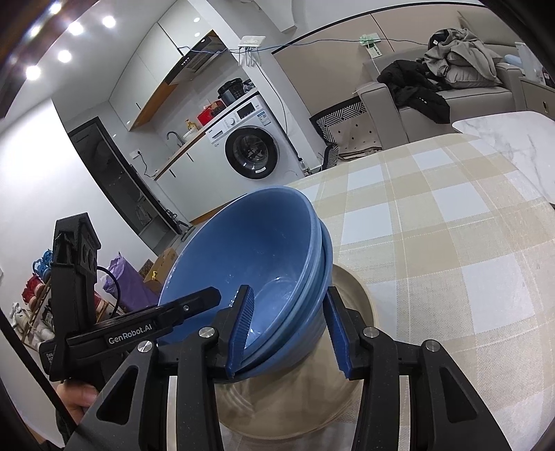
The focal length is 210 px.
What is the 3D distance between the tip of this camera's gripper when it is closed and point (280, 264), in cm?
9.2

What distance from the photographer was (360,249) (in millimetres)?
299

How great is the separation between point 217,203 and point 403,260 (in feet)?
8.694

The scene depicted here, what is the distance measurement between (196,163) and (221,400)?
2519 mm

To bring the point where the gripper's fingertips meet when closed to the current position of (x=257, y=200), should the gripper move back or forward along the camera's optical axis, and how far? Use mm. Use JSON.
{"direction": "forward", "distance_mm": 87}

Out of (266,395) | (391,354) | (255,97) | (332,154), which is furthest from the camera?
(332,154)

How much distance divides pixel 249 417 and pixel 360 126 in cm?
243.5

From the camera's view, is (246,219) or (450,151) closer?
(246,219)

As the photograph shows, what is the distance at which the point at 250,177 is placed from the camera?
2039 mm

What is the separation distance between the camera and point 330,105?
74.99 inches

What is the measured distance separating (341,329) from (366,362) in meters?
0.020

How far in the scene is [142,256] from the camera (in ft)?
5.642

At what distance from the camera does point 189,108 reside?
2230mm

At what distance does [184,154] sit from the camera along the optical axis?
7.201 ft

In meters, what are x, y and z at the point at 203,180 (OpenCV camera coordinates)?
(-1.033, -0.714, 2.402)

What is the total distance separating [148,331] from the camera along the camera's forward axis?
143 millimetres

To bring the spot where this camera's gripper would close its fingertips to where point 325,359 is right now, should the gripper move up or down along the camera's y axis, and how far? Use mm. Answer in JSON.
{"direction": "down", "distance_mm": 87}

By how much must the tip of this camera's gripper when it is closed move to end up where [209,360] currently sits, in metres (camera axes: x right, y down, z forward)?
(-0.031, 0.009, -0.063)

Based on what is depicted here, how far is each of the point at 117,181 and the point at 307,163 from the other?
3017mm

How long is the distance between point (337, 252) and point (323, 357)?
0.168 metres

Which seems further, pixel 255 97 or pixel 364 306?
pixel 255 97

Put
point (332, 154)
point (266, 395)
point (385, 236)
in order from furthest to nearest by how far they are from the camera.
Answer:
point (332, 154), point (385, 236), point (266, 395)

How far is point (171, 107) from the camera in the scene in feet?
7.383

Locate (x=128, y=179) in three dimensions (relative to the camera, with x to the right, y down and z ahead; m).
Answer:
(-2.528, -0.942, 2.563)

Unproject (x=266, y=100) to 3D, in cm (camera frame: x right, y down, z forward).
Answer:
(-18.1, -118.3, 152.5)

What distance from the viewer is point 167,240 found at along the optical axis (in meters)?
3.168

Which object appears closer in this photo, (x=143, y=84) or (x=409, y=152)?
(x=409, y=152)
